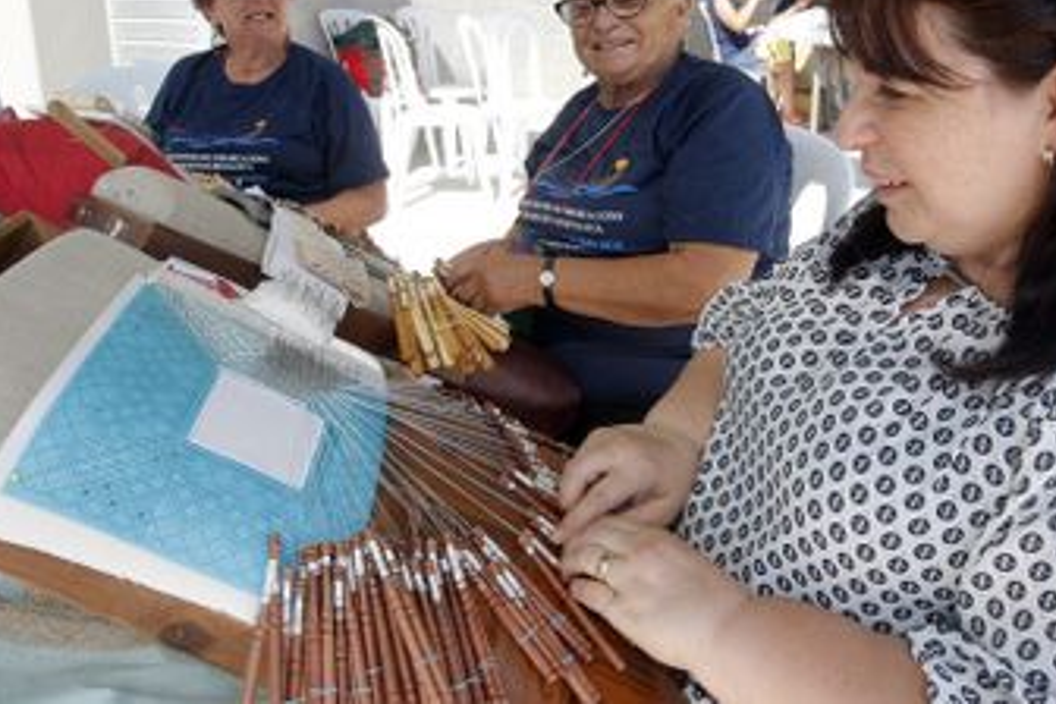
the eyeglasses seen at (611, 4) depth:
1.70 meters
front-most of the wooden lace bobbin seen at (410, 633), the navy blue t-shirt seen at (652, 209):
the wooden lace bobbin
larger camera distance the white paper card seen at (259, 429) or the short-haired elderly woman seen at (633, 177):
the short-haired elderly woman
the short-haired elderly woman seen at (633, 177) → the eyeglasses seen at (611, 4) length:
0.23 meters
estimated width of the wooden lace bobbin seen at (410, 633):
0.01 meters
Euclidean distance the bundle of bobbins seen at (441, 328) to the white paper card seen at (259, 429):
0.36 meters
